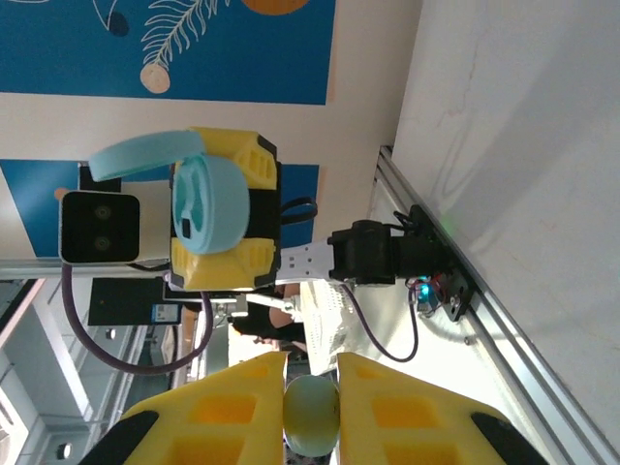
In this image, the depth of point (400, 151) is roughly 0.69 m.
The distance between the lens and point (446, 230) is 0.53 m.
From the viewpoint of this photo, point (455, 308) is 0.48 m away.
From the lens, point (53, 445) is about 4.05 m away.
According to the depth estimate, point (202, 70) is 0.66 m from the camera.
